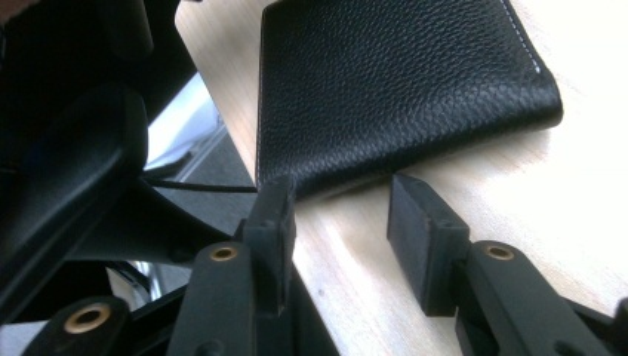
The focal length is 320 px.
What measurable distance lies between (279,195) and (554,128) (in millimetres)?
87

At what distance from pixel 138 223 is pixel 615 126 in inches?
11.31

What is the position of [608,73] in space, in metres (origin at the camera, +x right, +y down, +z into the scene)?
(0.088, -0.031, 0.095)

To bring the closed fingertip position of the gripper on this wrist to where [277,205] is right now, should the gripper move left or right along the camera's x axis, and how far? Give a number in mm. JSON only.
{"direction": "left", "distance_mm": 18}

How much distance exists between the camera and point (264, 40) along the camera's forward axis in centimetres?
16.1

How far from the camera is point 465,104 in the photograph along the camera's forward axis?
10.2cm

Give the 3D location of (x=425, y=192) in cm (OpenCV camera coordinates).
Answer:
(2.8, 0.4, 7.9)

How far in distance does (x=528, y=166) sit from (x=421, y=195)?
0.153 ft

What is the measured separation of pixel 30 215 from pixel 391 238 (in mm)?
216

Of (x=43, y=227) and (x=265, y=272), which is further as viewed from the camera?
(x=43, y=227)

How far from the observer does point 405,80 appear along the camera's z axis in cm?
11.5

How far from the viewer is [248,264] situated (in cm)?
6.5

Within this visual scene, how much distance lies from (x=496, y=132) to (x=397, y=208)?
43mm

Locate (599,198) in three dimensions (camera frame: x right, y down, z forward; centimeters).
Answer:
(7.8, 0.6, 8.7)

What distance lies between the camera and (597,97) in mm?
95

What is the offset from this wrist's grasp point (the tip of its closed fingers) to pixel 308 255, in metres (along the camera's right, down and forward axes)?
(-0.011, 0.025, 0.016)

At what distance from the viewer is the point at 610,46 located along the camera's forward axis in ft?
0.32

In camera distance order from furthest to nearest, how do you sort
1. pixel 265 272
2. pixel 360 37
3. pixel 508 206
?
pixel 360 37 → pixel 508 206 → pixel 265 272

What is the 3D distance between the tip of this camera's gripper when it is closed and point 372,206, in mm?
12

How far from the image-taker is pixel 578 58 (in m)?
0.10

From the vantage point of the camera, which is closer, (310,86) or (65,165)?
(310,86)

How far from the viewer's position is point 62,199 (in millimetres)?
188

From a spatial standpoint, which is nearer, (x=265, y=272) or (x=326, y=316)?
(x=265, y=272)

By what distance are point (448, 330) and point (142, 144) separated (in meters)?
0.20

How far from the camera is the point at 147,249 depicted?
0.28 m

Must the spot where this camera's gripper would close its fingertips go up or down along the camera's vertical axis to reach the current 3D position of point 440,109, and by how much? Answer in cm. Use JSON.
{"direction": "up", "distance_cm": 2.9}

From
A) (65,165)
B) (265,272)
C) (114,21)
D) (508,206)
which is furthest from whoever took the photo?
(65,165)
